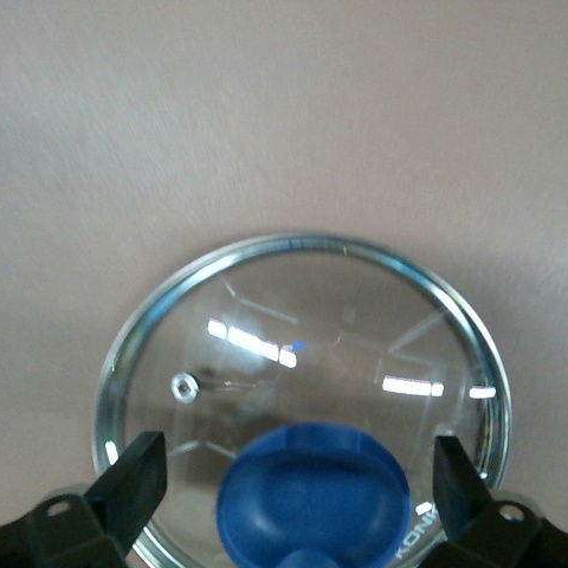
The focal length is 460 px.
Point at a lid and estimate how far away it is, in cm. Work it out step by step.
Position in the image: (282, 330)
Edge pixels: (98, 402), (507, 399)
Size in pixels = √((507 - 98)² + (402 - 399)²) = 409 px
Real size ≈ 17.2 cm
Distance = focal length × real size / size in pixels = 460 × 17.2 / 409 = 19.3 cm
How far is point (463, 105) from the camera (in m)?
0.184
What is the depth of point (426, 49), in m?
0.179
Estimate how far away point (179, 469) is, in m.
0.193
